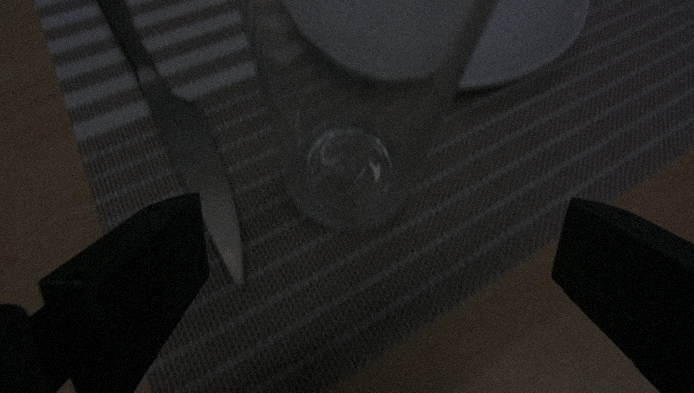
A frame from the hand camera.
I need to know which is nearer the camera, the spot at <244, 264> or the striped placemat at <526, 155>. spot at <244, 264>
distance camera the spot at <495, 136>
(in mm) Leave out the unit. 179
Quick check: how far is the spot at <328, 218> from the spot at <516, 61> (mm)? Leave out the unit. 131
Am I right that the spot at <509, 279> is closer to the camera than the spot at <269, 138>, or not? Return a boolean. true
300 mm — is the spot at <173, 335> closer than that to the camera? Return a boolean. true
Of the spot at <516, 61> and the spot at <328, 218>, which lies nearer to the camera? spot at <328, 218>
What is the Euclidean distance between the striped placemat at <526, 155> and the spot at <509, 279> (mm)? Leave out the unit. 64
